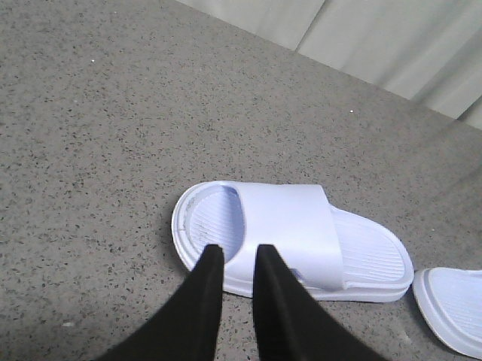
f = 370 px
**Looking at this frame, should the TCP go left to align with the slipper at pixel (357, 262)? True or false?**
false

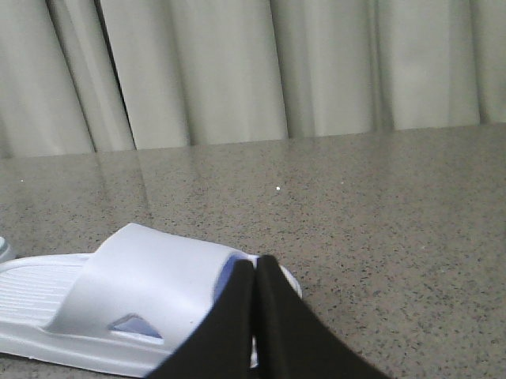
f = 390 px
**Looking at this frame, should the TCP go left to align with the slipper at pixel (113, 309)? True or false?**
true

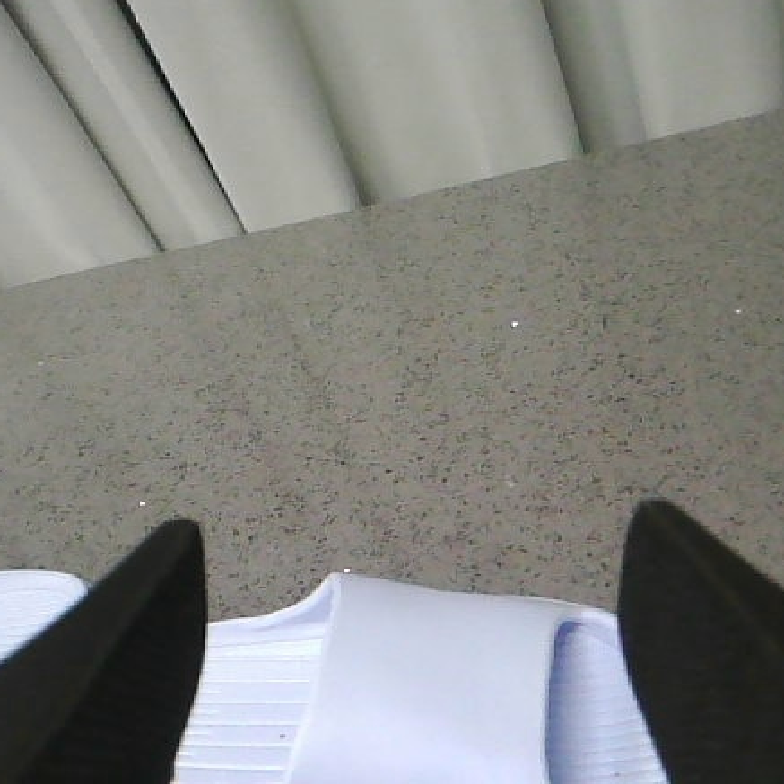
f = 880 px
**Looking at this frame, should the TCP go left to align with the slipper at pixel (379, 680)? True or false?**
true

